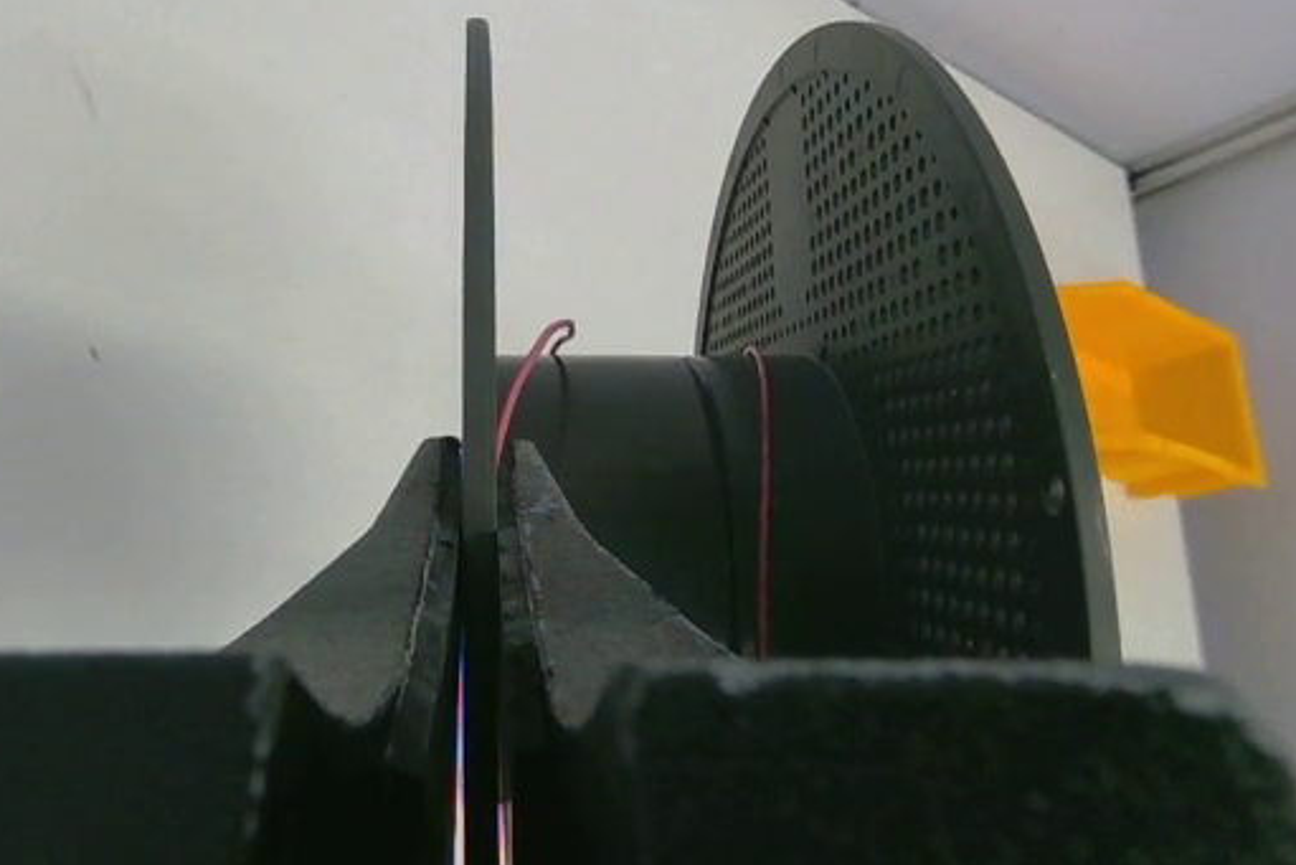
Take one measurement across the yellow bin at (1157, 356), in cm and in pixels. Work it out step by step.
Actual size ≈ 15.3 cm
Opposite edges: (1142, 287), (1185, 496)
Size in pixels = √((1185 − 1142)² + (496 − 287)²) = 213 px
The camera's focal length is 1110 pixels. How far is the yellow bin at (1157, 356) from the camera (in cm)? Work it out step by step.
Depth = focal length × actual size ÷ size in pixels = 1110 × 15.3 ÷ 213 = 79.7 cm
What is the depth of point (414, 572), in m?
0.095
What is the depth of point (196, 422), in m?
0.465
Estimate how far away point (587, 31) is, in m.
0.658
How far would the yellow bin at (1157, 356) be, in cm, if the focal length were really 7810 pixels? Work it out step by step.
Depth = focal length × actual size ÷ size in pixels = 7810 × 15.3 ÷ 213 = 561.0 cm
